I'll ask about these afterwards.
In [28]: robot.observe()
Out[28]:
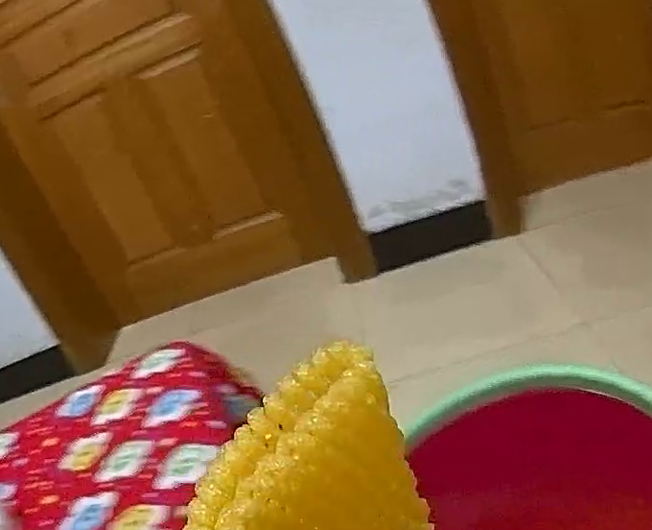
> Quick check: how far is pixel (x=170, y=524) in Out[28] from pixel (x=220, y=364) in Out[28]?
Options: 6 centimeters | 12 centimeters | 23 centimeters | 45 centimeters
23 centimeters
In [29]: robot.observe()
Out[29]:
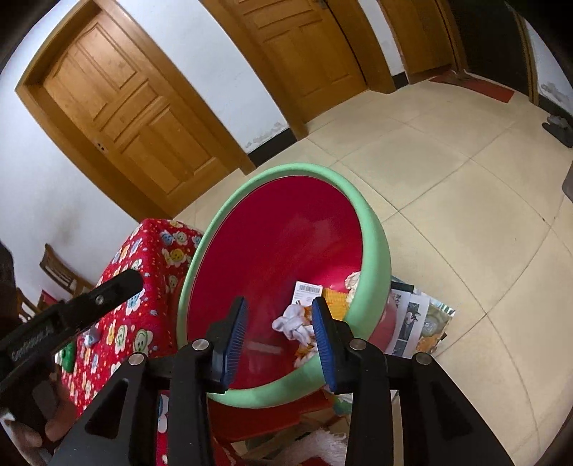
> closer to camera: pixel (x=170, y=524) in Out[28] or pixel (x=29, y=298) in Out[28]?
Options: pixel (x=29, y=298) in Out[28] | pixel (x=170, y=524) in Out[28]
pixel (x=170, y=524) in Out[28]
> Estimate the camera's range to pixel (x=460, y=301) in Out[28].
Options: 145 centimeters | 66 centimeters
145 centimeters
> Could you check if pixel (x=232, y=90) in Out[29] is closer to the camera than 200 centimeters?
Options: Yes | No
Yes
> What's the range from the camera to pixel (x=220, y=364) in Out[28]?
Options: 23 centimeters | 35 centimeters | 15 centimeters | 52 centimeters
52 centimeters
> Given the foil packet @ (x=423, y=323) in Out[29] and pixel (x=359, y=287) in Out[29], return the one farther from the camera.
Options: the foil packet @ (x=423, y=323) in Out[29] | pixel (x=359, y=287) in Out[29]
the foil packet @ (x=423, y=323) in Out[29]
